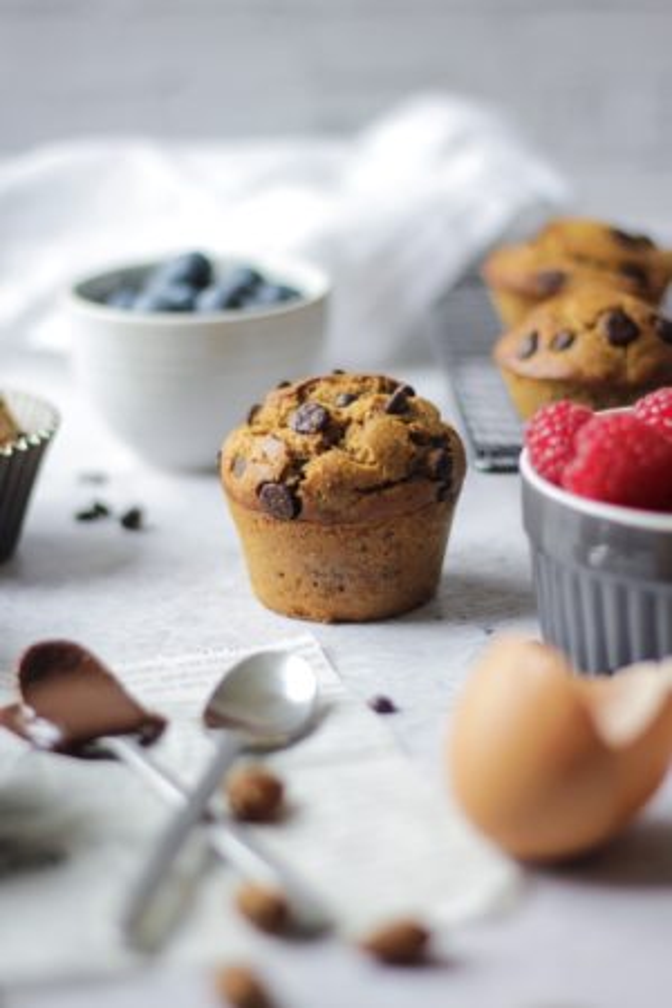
Q1. does the pile of blueberries in bowl at (198,287) sit closer to the lens than the metal spoon at (238,724) does
A1. no

Q2. closer to camera: the chocolate chip muffin at (343,496) or the white ceramic bowl at (191,359)?
A2. chocolate chip muffin

Q3. The spoon bowl at (265,700) — depth (inches)? Leave out the unit.
A3. 26

Q4. Depth to the raspberry at (554,437), please. (in inches) Leave out the unit.
A4. 27

Q5. Judging from the image, how far is the metal spoon at (238,724) from the white ceramic bowl at (191,359) (inches)? Leave out the unit.
A5. 9

Q6. Please estimate how far the raspberry at (554,437) lies from the pile of blueberries in bowl at (198,287). (in inches) Leave out the unit.
A6. 10

Q7. the depth at the point at (549,536) (inches)? Leave out the unit.
A7. 26

Q8. What's the as-the-crow-flies distance from the chocolate chip muffin at (343,496) to the spoon bowl at (265,700) (inches)? Leave out the unit.
A8. 3

